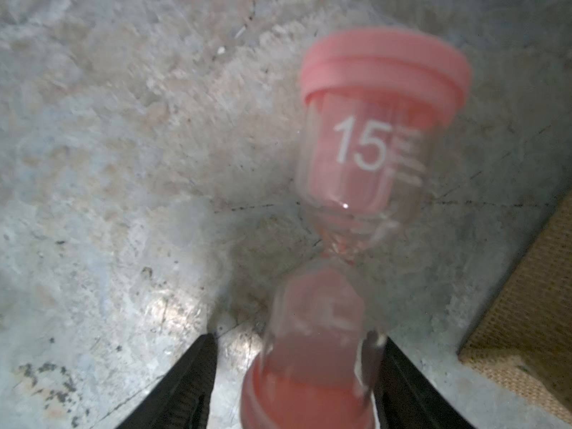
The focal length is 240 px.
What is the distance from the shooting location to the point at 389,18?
0.08 m

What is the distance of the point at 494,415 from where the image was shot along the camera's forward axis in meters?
0.12

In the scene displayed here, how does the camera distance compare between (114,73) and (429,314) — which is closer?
(114,73)

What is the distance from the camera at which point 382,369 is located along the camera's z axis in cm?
8.0

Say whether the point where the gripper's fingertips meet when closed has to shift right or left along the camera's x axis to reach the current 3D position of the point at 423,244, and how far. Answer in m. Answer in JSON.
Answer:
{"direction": "right", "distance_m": 0.055}

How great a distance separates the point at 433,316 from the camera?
0.340ft

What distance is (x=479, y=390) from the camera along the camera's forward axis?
0.368ft

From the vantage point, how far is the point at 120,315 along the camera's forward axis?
0.09 m

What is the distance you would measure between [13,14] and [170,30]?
0.05m

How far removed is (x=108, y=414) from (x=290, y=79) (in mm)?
142

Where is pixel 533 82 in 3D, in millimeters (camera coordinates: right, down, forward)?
(95, -47, 91)

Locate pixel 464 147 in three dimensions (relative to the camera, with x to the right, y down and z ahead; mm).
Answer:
(69, -24, 93)

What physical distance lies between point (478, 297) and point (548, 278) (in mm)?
24

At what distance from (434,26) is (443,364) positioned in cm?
12.9

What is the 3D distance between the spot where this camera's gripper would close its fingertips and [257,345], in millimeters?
13

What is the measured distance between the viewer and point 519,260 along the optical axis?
4.02 inches

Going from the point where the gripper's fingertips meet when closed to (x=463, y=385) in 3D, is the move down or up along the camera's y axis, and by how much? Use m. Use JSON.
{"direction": "down", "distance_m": 0.024}

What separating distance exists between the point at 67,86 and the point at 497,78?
0.504 ft

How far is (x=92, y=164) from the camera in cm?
8.4

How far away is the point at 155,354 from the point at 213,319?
0.03m

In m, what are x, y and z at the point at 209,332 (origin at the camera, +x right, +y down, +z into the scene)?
(-0.031, 0.044, 0.097)

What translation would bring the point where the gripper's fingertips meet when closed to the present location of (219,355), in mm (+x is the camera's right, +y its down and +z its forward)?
(-28, 4, 3)

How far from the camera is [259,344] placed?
0.10 metres

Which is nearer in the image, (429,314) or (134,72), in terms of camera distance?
(134,72)
